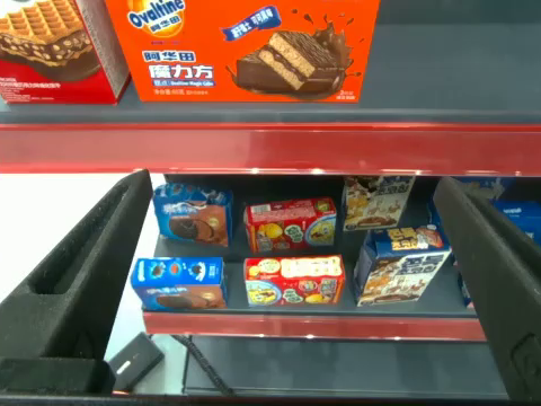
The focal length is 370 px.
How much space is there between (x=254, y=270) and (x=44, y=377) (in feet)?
1.625

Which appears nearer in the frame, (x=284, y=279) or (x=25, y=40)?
(x=25, y=40)

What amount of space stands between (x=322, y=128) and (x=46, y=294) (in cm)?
21.8

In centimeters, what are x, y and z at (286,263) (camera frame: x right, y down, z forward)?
(2.4, 9.2, 55.7)

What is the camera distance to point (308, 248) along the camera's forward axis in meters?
0.596

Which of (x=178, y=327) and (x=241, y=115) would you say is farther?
(x=178, y=327)

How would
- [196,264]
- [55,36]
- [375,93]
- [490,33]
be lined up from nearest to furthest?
[55,36], [375,93], [490,33], [196,264]

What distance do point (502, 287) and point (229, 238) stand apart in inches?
20.94

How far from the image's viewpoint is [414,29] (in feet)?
1.145

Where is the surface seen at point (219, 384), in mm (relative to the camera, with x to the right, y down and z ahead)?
(-116, 407, 817)

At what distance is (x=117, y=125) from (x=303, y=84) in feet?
0.435

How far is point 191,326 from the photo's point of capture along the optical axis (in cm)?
59.6

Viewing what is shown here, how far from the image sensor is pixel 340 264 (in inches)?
22.03

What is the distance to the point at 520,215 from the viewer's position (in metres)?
0.587

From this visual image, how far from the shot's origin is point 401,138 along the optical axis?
0.888ft

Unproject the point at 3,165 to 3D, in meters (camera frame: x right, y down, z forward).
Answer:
(-0.201, -0.028, 0.271)

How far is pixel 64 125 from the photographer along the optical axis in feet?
0.840

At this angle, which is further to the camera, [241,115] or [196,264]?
[196,264]

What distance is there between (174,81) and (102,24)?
0.055 meters

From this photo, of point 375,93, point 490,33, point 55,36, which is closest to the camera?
point 55,36

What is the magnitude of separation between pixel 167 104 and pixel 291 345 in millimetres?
751

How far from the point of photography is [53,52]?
0.235 meters

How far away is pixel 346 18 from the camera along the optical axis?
0.218 m
